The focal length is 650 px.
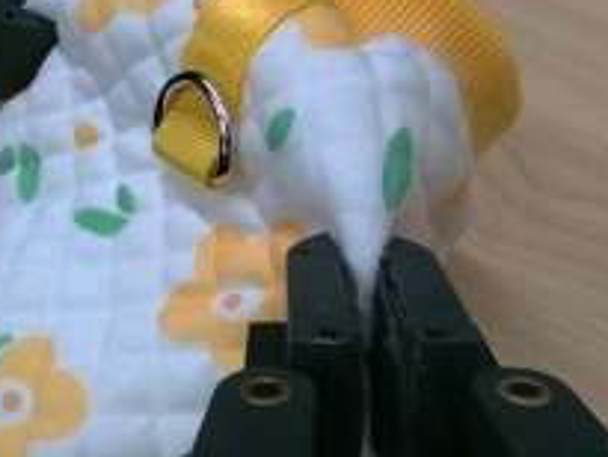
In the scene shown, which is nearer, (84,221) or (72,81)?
(84,221)

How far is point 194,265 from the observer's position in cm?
10.1

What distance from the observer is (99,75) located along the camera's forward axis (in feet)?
0.423

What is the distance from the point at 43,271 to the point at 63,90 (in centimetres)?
4.8

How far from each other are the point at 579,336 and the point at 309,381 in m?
0.128

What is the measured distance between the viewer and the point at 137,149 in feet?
0.390

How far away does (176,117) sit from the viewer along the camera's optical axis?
10.5 centimetres

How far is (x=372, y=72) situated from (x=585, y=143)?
144 mm

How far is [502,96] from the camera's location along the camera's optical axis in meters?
0.122

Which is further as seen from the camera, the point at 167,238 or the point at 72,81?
the point at 72,81

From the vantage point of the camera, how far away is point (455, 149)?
0.107 meters

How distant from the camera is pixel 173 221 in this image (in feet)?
0.353

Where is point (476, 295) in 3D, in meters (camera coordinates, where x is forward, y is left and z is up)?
(0.185, -0.049, -0.019)

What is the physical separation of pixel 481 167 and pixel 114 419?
15.8 centimetres

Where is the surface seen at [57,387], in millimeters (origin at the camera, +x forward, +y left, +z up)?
(93, 36, -23)

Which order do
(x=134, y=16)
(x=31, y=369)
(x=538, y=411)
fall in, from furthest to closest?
(x=134, y=16)
(x=31, y=369)
(x=538, y=411)

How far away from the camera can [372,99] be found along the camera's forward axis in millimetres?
93
